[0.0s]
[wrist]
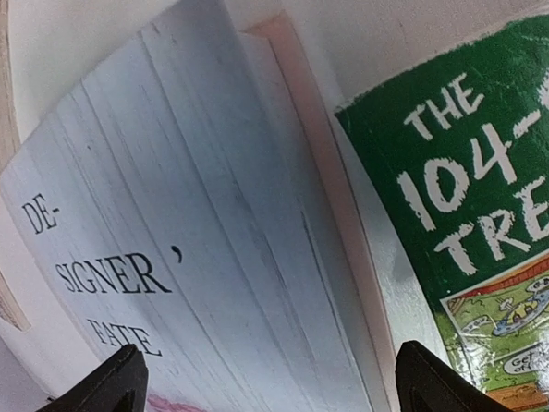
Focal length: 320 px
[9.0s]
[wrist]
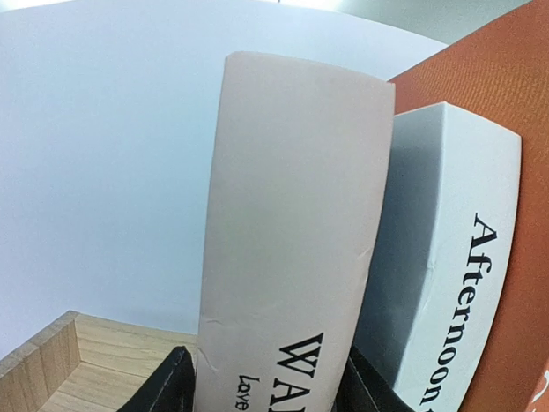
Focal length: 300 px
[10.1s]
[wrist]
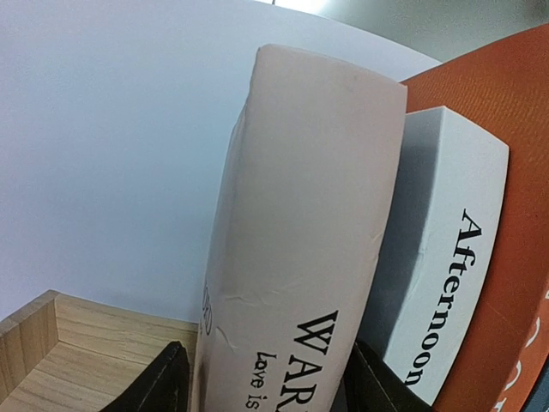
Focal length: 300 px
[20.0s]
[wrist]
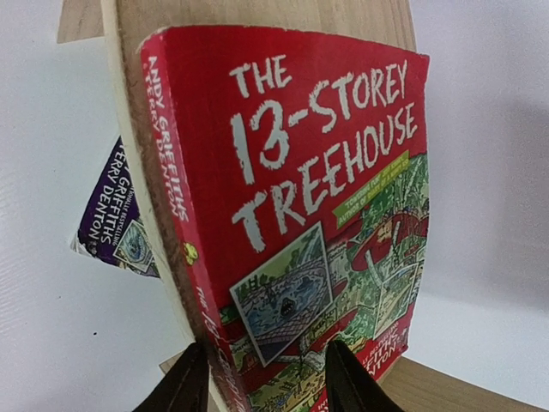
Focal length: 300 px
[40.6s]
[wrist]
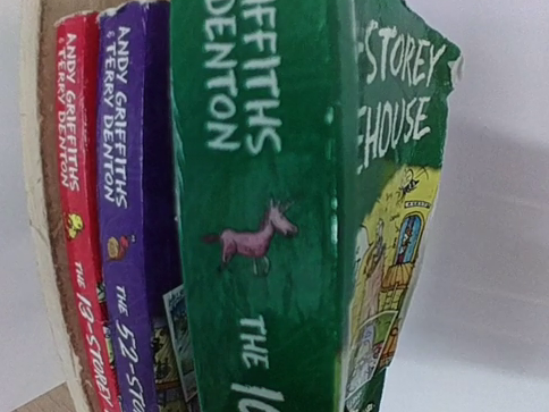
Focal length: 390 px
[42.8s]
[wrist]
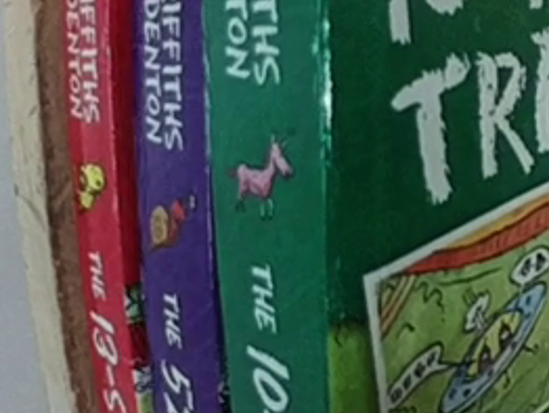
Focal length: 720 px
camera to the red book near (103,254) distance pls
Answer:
10.9 centimetres
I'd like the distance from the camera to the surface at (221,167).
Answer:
8.5 centimetres
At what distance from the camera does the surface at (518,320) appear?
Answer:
10.0 centimetres
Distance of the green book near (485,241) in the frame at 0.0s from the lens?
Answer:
7.1 centimetres
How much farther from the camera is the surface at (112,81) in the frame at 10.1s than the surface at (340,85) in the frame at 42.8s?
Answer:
30.5 centimetres
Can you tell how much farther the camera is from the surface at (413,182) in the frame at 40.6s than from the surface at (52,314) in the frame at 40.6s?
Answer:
2.4 centimetres
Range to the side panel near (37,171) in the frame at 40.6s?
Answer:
9.3 centimetres
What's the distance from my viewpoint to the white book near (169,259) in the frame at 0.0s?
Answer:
8.5 centimetres
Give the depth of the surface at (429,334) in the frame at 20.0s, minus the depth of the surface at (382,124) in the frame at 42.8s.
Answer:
35.2 centimetres
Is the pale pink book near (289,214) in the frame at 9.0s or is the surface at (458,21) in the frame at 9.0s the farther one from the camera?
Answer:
The surface at (458,21) in the frame at 9.0s
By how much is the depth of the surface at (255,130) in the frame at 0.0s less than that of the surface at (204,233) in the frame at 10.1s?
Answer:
35.2 centimetres
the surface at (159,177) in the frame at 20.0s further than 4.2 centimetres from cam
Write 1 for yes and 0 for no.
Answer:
1
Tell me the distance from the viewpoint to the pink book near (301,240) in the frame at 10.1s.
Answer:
6.6 centimetres
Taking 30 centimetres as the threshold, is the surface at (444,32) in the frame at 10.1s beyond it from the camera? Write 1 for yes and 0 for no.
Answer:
1
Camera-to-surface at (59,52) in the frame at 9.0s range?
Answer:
37.6 centimetres
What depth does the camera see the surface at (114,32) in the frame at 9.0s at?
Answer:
38.7 centimetres
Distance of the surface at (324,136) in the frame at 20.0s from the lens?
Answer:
8.7 centimetres
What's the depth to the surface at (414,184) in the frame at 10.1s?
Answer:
8.4 centimetres
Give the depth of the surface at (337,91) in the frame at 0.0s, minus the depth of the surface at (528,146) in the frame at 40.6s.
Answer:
-23.0 centimetres
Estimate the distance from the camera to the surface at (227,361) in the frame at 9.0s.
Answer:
6.7 centimetres
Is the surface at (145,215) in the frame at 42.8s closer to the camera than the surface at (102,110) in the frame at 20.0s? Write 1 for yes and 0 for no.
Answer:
1
